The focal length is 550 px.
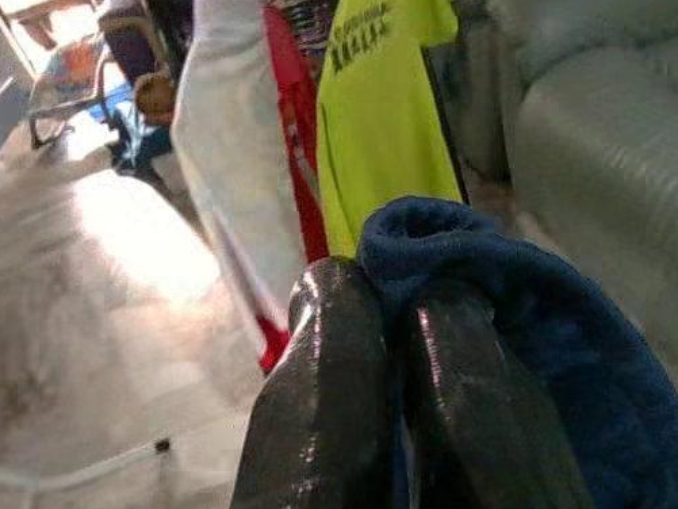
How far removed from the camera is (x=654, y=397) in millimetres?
91

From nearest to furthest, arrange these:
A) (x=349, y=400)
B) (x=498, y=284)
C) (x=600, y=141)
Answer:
(x=349, y=400), (x=498, y=284), (x=600, y=141)

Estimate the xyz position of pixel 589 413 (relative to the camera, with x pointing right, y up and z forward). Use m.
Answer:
(0.042, -0.027, 0.092)

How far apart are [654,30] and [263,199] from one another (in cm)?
80.3

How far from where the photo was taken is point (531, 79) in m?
0.997

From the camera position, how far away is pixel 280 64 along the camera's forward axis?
63.7cm

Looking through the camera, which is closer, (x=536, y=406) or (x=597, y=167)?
(x=536, y=406)

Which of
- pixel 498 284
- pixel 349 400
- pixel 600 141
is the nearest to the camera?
pixel 349 400

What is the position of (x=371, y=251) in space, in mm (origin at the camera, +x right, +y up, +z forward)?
(5, 1, 82)

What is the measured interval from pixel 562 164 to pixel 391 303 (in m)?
0.948

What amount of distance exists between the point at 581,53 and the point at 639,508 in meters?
1.026

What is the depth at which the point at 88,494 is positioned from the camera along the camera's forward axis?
3.243 feet

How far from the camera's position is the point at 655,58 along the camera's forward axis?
955mm

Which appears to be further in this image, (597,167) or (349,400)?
(597,167)

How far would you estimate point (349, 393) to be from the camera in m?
0.061

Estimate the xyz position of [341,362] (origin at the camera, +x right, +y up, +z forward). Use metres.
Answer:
(0.000, -0.013, 0.065)

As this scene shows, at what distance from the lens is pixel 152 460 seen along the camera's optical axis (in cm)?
101.7

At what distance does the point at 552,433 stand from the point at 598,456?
4.1cm

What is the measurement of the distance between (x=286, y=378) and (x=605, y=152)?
2.962 ft

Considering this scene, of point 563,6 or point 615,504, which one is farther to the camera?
point 563,6

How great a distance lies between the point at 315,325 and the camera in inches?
2.84

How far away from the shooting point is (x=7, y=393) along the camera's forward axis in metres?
1.236
